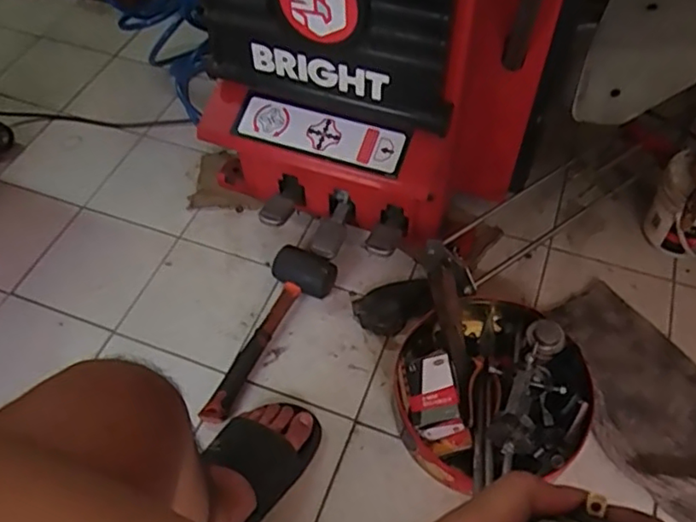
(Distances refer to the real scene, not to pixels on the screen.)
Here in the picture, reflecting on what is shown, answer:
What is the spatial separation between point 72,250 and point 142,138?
0.283 m

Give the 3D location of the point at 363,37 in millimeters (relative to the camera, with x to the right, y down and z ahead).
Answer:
(18, -261, 709)

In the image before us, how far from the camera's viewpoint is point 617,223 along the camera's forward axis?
1.012 metres

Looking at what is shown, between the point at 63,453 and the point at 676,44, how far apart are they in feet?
2.869

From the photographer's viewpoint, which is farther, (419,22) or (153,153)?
(153,153)

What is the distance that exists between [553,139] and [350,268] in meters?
0.402

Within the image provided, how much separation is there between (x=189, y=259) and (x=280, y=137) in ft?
0.954

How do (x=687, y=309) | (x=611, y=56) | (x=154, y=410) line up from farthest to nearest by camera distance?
(x=687, y=309)
(x=611, y=56)
(x=154, y=410)

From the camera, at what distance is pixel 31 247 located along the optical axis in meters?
1.014

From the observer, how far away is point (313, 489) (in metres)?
0.785

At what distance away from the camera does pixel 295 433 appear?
79.2 centimetres

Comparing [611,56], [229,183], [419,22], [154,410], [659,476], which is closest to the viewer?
[154,410]

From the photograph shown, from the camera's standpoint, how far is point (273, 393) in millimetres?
851

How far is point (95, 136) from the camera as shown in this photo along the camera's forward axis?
3.853 ft

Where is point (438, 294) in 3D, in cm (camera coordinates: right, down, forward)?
(12.9, 4.8, 86.5)

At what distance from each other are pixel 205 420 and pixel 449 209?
50.8 cm

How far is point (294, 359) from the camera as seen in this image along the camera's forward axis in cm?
89.7

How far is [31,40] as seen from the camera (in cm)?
133.4

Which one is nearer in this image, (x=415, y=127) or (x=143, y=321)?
(x=415, y=127)

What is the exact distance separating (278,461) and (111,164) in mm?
671

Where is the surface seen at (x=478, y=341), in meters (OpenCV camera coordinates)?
(0.192, 0.118, 0.888)

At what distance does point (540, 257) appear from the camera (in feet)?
3.230

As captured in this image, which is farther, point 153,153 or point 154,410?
point 153,153
